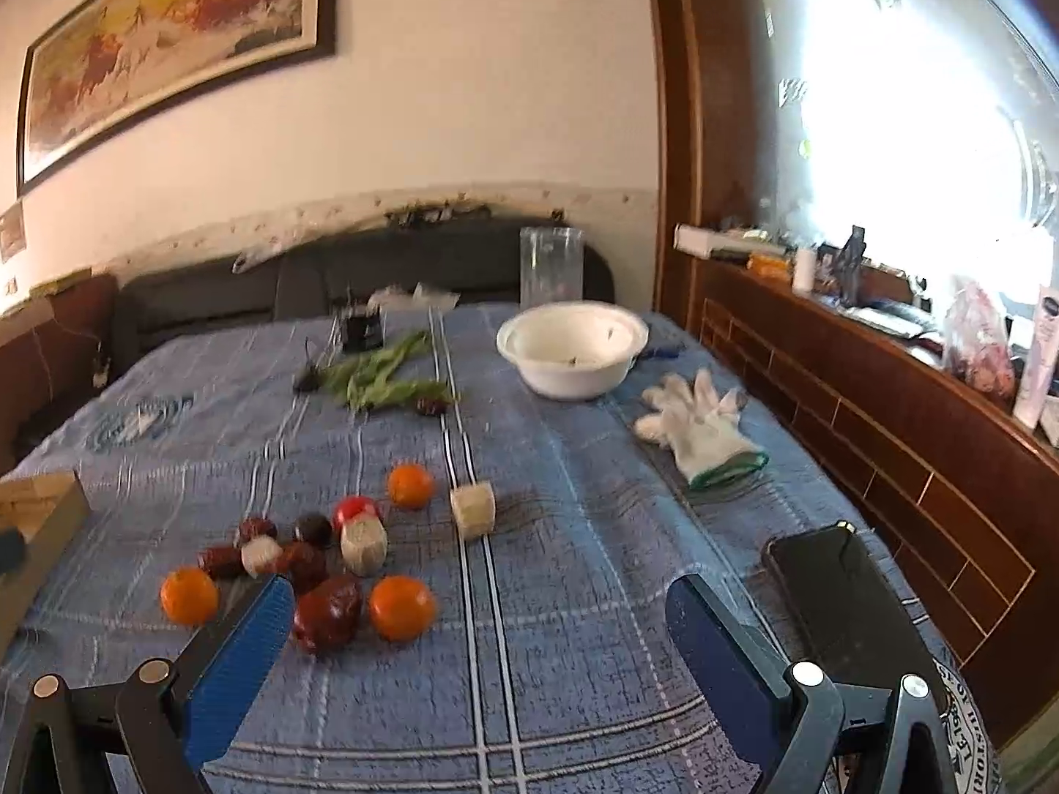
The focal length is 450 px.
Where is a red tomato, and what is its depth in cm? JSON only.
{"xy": [349, 507], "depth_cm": 26.6}
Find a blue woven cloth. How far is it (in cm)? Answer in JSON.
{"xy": [545, 741], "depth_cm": 16.0}
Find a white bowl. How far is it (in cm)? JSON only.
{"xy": [573, 348], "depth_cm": 48.0}
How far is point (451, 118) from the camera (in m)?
1.261
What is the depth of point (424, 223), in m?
1.335
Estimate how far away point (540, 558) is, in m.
0.257
